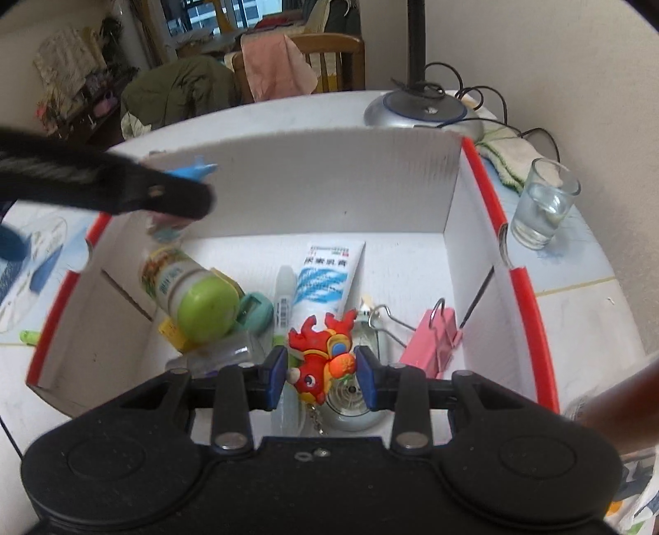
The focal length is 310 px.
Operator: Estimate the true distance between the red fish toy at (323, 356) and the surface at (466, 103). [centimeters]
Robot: 50.8 centimeters
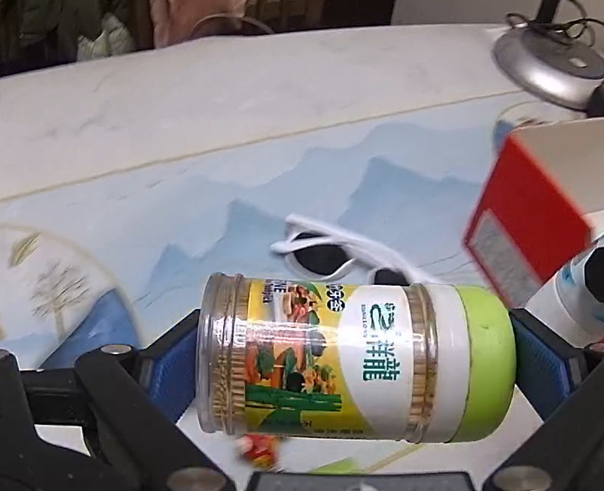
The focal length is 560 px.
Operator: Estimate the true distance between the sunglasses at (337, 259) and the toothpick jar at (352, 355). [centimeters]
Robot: 27.6 centimeters
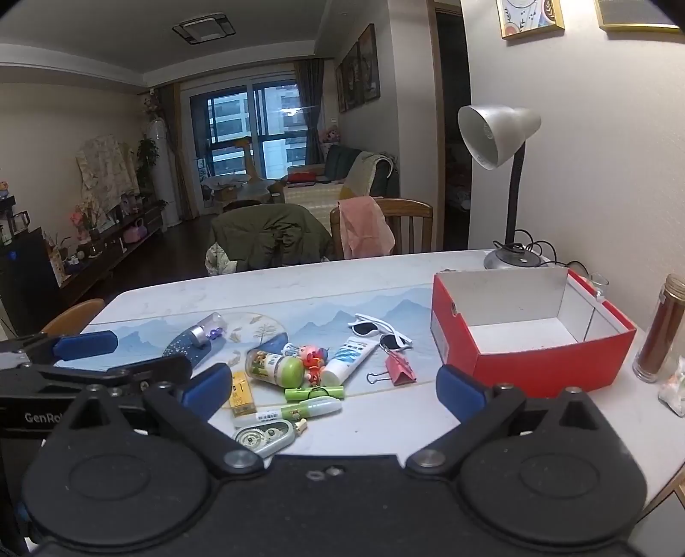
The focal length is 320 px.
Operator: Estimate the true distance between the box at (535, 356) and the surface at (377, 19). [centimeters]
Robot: 272.0 centimeters
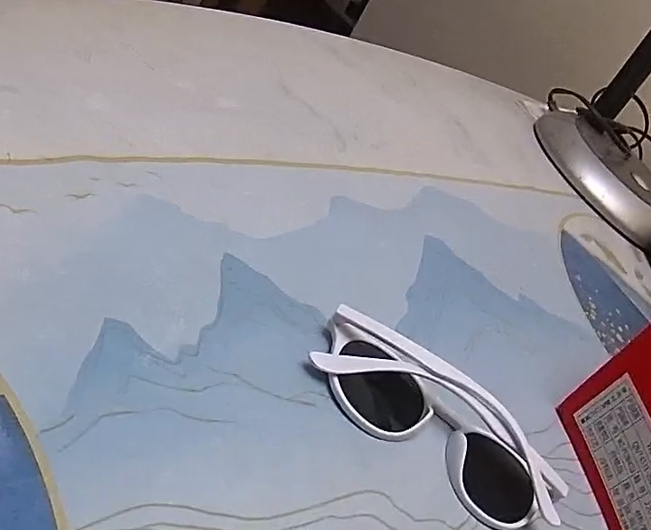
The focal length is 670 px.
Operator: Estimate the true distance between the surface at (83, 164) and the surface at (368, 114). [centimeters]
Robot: 22.9 centimeters
